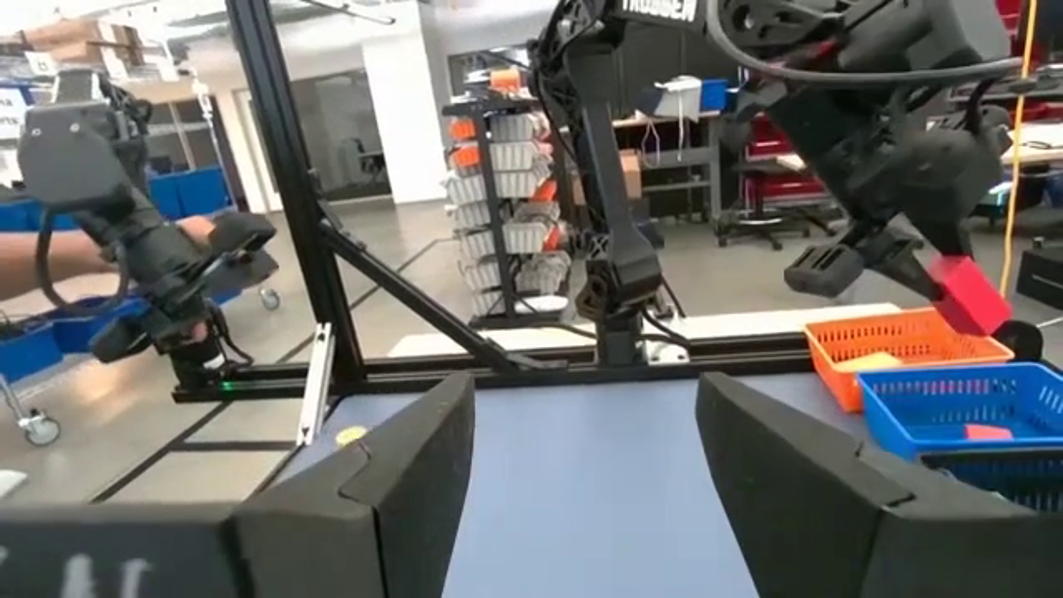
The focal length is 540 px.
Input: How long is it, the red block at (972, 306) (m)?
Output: ~0.070 metres.
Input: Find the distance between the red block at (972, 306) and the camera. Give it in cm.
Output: ~41.1 centimetres.
